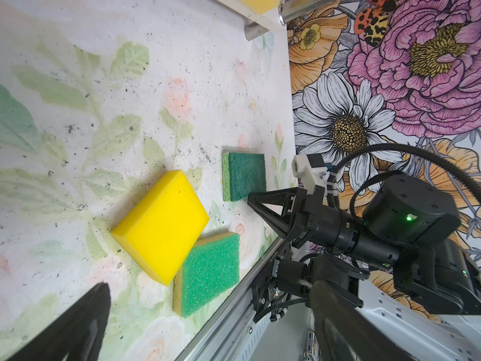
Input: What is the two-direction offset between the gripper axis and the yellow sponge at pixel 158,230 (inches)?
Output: 2.0 in left, 1.5 in down.
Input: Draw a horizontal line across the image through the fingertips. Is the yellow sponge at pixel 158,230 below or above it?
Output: Above.
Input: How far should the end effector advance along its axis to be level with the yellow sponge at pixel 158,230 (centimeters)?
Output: 8.8 cm.
